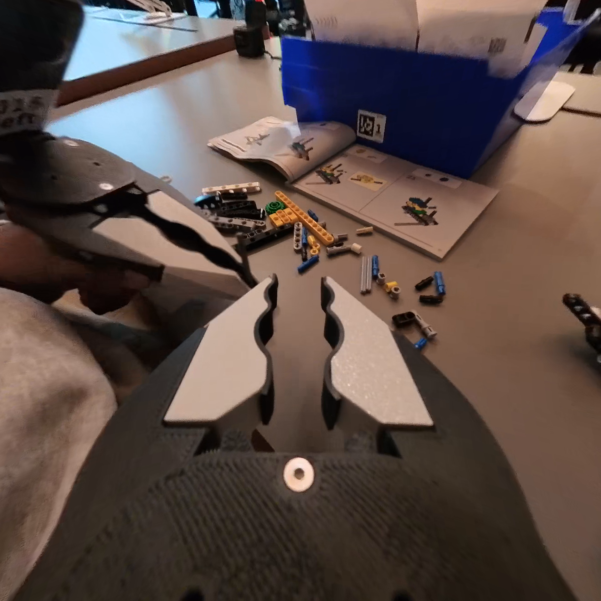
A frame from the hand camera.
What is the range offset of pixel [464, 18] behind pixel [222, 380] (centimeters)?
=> 12.9 cm.
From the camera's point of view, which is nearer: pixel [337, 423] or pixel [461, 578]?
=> Pixel [461, 578].
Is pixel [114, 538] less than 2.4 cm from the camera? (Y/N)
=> N.
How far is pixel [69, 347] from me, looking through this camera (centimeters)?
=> 15.0 cm.
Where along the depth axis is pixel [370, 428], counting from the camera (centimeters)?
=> 6.5 cm.
